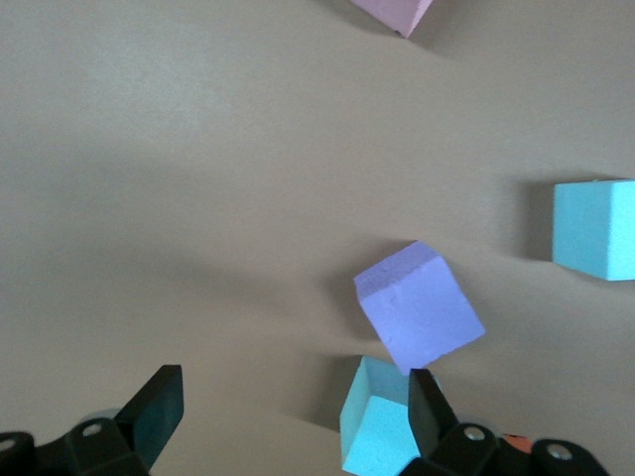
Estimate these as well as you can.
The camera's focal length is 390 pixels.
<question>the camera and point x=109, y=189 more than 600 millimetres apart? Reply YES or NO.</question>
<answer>NO</answer>
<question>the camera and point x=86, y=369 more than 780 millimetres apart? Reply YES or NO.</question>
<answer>NO</answer>
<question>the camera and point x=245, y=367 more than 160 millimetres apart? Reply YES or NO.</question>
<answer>YES</answer>
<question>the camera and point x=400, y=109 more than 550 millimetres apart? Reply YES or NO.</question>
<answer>NO</answer>
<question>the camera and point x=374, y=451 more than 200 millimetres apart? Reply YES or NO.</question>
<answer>YES</answer>
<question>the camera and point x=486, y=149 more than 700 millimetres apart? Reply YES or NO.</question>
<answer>NO</answer>
